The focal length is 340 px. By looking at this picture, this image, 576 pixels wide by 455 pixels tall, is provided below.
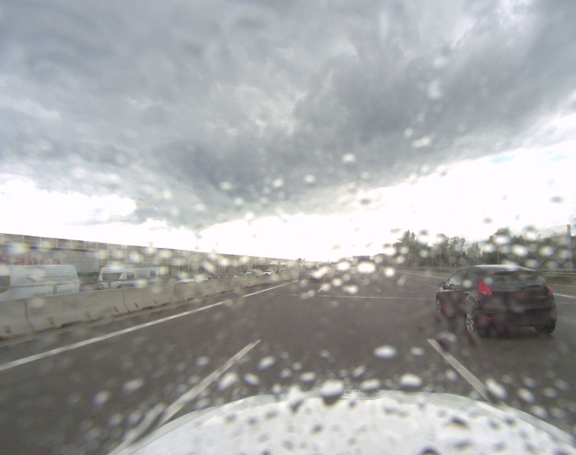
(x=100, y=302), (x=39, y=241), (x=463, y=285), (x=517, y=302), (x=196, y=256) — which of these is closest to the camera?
(x=517, y=302)

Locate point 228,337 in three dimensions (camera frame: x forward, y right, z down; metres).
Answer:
(7.55, -1.24, 2.39)

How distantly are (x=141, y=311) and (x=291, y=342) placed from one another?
7.60 meters

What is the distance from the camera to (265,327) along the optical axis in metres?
8.40

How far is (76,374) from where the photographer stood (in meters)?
5.44

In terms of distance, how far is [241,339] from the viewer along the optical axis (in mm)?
7254

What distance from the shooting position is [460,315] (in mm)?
6855

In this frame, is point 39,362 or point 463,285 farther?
point 463,285

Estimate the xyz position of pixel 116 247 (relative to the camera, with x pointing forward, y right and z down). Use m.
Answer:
(54.24, -24.09, 3.19)

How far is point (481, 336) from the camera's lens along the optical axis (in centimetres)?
610

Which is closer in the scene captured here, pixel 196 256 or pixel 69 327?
pixel 69 327

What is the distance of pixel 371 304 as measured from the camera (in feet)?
40.1

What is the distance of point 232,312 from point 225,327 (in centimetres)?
301

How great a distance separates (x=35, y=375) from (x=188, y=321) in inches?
187

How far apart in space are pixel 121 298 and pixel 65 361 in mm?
5759

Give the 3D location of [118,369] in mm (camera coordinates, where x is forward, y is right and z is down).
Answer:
(5558, -2548, 2179)

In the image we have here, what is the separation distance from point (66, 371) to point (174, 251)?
6743cm

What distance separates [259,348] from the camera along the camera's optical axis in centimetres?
621

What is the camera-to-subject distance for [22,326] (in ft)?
27.9

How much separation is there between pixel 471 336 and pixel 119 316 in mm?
10189

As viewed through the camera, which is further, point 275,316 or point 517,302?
point 275,316

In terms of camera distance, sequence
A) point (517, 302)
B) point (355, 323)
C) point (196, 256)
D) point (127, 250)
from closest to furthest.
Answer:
1. point (517, 302)
2. point (355, 323)
3. point (127, 250)
4. point (196, 256)

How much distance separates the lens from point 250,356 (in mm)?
5822
